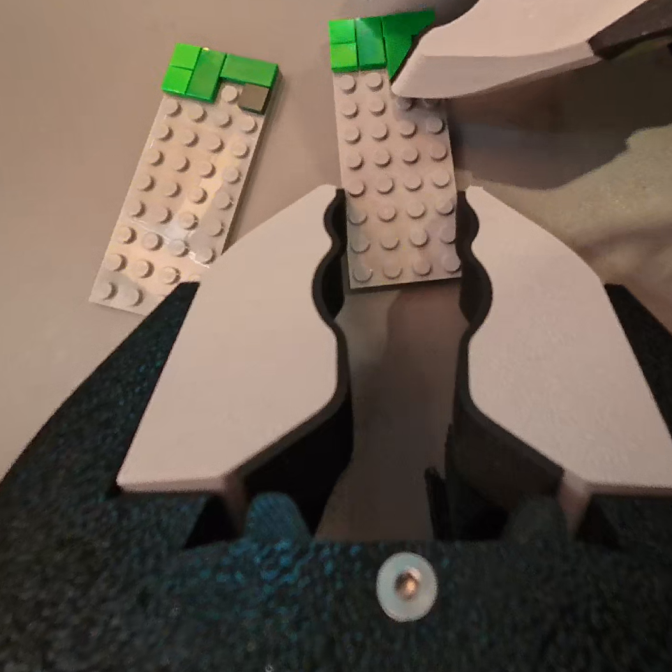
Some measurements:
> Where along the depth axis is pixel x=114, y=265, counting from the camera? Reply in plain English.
The depth of pixel x=114, y=265 is 6 in.
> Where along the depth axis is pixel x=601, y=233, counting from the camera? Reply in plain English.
The depth of pixel x=601, y=233 is 5 in.
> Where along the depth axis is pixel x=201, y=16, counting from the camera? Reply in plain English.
The depth of pixel x=201, y=16 is 6 in.
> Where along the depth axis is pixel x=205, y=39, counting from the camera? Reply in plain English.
The depth of pixel x=205, y=39 is 6 in.
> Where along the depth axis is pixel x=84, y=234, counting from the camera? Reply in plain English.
The depth of pixel x=84, y=234 is 6 in.
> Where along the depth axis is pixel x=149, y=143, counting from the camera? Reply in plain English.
The depth of pixel x=149, y=143 is 6 in.
